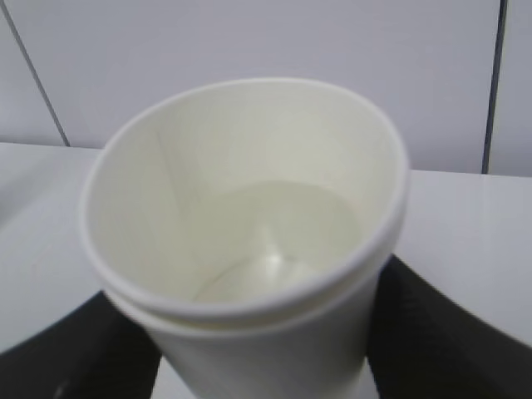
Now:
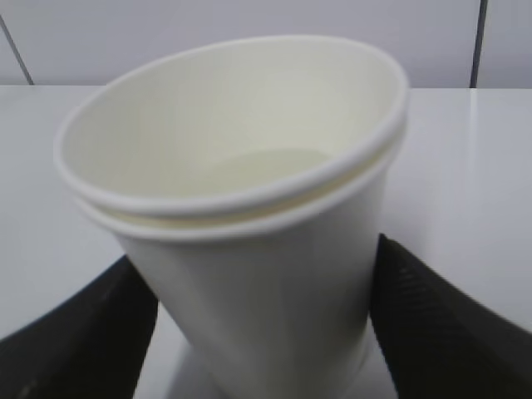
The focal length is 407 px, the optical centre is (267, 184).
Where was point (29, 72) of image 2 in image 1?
[65, 134]
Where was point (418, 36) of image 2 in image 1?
[433, 124]
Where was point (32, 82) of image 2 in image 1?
[67, 143]
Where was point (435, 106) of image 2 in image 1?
[451, 192]
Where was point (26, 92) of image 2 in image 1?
[63, 154]
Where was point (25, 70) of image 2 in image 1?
[61, 131]
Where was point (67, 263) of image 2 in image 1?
hidden
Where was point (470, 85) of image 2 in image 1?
[484, 168]
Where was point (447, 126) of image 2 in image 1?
[462, 217]
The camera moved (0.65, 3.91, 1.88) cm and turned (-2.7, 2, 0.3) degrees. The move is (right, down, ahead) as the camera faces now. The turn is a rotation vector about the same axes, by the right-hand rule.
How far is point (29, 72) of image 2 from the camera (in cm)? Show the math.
Same point in image 1: (65, 134)
Lens distortion: small
Corrected for the turn = (65, 134) rotated by (2.7, -2, -0.3) degrees = (45, 114)
Shift in y = 114 - 72 = 42 px
Pixels from centre = 114 - 184 = -70 px
Depth = (focal length * move down - pixels from centre * move ahead) / shift = (407 * 3.91 - (-70) * 1.88) / 42 = (1591.37 - (-131.6)) / 42 = 1722.97 / 42 = 41.0 cm
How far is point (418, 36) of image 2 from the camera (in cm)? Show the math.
Same point in image 1: (433, 124)
Lens distortion: small
Corrected for the turn = (433, 124) rotated by (2.7, -2, -0.3) degrees = (418, 104)
Shift in y = 104 - 36 = 68 px
Pixels from centre = 104 - 184 = -80 px
Depth = (focal length * move down - pixels from centre * move ahead) / shift = (407 * 3.91 - (-80) * 1.88) / 68 = (1591.37 - (-150.4)) / 68 = 1741.77 / 68 = 25.6 cm
